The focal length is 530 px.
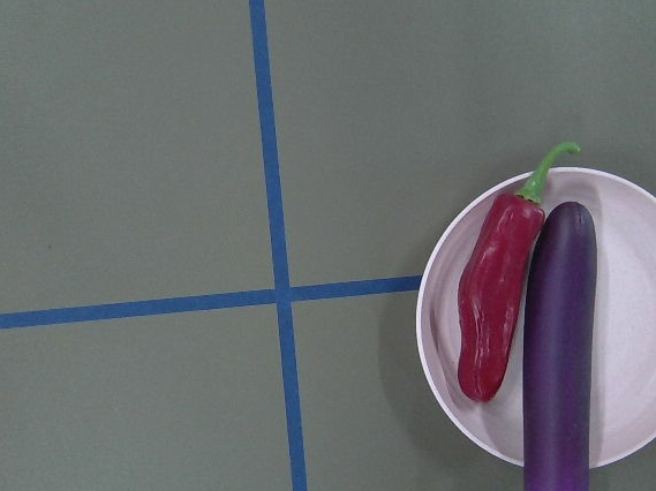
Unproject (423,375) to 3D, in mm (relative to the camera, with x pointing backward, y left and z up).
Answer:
(-376, -67, -91)

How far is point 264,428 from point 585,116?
1.028 ft

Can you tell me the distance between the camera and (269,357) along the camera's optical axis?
0.368 m

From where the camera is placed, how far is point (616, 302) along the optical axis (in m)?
0.378

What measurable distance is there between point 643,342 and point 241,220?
11.59 inches

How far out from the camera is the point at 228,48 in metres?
0.366

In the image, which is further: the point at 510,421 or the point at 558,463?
the point at 510,421

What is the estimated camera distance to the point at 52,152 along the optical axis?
1.178 feet

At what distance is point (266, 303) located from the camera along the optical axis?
368mm

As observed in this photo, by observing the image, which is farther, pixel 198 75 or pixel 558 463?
pixel 198 75

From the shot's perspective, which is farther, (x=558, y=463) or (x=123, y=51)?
(x=123, y=51)

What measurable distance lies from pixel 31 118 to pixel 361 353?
27.5 cm

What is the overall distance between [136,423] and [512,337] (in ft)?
0.855

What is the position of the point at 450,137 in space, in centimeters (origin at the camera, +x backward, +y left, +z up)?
(-37.6, -8.5, 7.5)

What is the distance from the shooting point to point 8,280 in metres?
0.357

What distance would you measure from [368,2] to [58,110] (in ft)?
0.731

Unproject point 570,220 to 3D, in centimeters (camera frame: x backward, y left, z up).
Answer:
(-34.6, -15.6, 1.6)

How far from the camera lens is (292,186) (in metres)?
0.369

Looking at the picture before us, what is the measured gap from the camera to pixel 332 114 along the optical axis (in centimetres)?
37.0

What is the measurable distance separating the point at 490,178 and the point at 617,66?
0.120m

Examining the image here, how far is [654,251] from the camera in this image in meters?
0.372
